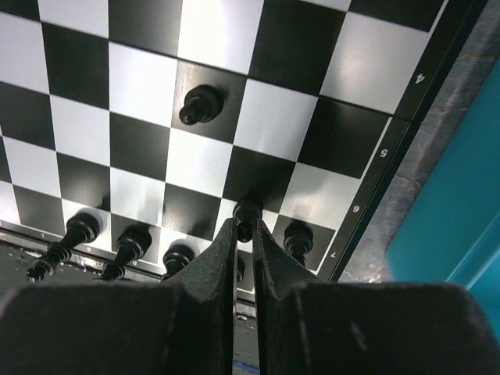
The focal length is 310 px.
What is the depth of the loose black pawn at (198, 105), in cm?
13.5
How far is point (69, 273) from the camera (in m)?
0.240
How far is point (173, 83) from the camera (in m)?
0.137
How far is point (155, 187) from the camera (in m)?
0.166
